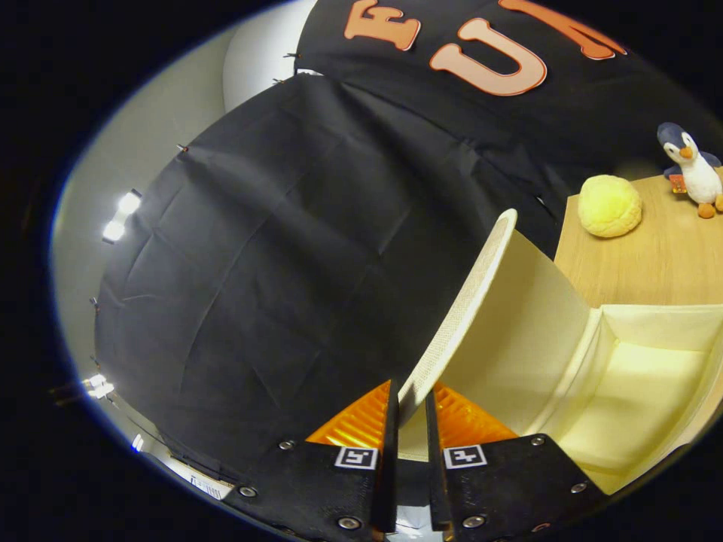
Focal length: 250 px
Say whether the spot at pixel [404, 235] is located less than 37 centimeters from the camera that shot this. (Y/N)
N

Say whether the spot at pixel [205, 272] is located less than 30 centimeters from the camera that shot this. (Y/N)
N

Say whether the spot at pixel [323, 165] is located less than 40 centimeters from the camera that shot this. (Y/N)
N

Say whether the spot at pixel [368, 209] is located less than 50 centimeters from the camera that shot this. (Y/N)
N

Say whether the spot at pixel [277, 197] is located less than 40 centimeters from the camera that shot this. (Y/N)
N

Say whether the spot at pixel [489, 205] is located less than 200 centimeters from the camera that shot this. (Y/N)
Y

